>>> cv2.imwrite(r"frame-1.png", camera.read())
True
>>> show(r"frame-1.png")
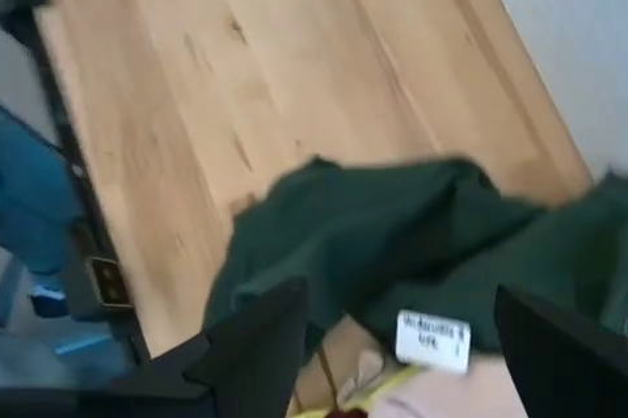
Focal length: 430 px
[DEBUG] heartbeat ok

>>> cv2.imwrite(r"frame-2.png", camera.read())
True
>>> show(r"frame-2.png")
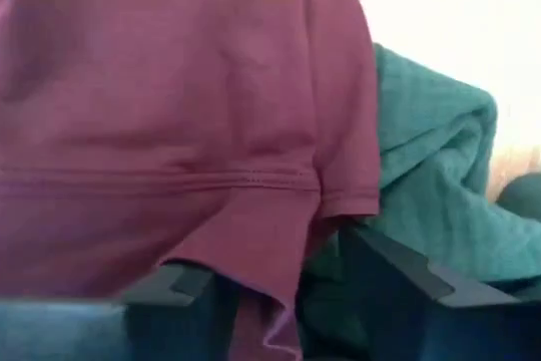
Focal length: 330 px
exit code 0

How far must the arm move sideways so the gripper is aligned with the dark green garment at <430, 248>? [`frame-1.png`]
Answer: Right: 4.1 cm.
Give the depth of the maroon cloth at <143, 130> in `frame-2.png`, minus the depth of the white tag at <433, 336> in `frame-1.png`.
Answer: -19.4 cm.
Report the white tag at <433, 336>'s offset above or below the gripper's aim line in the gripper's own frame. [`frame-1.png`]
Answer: Down: 10.8 cm.
